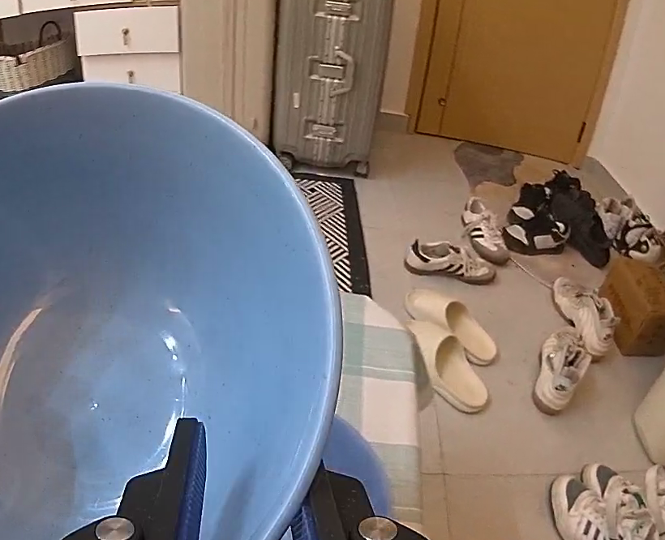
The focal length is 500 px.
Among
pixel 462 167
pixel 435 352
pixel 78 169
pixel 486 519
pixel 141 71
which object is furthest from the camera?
pixel 462 167

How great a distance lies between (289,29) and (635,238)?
169.6cm

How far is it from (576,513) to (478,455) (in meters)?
0.299

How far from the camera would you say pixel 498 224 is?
203.9 cm

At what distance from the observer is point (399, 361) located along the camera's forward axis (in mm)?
629

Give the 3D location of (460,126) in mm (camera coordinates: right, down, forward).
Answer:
(812, -888, 2915)

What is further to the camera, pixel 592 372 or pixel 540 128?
pixel 540 128

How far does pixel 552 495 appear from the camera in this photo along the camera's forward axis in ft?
3.379

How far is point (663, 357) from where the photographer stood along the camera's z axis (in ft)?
5.046

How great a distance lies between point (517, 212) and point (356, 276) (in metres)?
0.849

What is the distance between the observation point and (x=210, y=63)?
71.53 inches

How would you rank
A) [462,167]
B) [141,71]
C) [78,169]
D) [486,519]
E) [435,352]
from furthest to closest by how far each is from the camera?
[462,167], [141,71], [435,352], [486,519], [78,169]

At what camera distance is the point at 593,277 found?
183.8 cm

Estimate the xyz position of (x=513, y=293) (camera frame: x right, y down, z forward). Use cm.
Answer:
(64.5, 7.1, 166.7)

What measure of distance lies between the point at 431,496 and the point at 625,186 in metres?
2.397

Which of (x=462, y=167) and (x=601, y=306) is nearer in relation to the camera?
(x=601, y=306)

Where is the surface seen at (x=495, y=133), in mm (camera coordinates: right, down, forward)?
(1058, -869, 2962)

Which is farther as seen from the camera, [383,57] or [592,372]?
[383,57]

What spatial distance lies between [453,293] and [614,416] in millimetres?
669

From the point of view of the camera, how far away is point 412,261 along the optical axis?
1.661m

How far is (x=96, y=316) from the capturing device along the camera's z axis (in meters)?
0.172

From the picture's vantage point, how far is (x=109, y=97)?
0.479ft

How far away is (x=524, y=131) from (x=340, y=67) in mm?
1649
